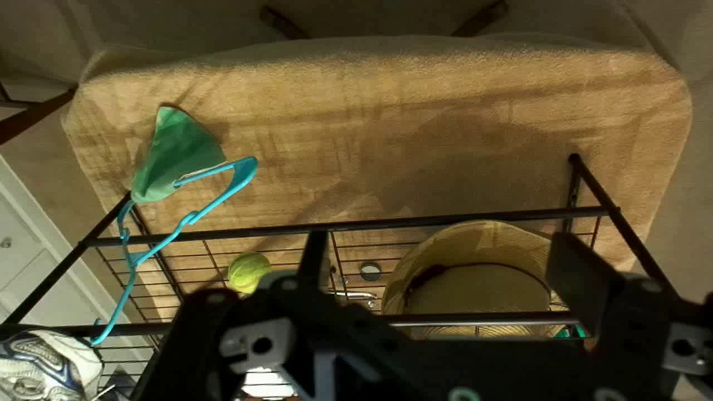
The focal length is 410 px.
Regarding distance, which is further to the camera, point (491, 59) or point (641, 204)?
point (641, 204)

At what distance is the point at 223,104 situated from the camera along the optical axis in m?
0.65

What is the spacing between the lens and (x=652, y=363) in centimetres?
8.0

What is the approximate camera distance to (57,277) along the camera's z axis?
0.60m

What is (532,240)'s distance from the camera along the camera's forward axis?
56.7 cm

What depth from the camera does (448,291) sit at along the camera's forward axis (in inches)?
22.69

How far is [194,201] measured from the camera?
0.77m

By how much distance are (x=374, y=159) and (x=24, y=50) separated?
1.46 metres

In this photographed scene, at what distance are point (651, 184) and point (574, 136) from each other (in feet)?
0.55

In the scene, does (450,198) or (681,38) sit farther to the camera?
(681,38)

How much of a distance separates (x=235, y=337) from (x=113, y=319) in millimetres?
479

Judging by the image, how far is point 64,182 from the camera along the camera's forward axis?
1.76 metres

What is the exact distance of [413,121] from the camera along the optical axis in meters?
0.64

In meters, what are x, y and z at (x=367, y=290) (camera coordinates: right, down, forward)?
(0.018, 0.189, 0.872)

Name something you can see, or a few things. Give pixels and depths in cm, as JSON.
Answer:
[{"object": "straw hat", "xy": [479, 279], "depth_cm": 57.6}]

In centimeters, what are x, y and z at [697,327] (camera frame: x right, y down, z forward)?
(9.0, 3.3, 10.9)

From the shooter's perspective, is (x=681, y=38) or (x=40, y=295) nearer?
(x=40, y=295)

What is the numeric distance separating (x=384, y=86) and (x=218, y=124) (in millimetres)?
279
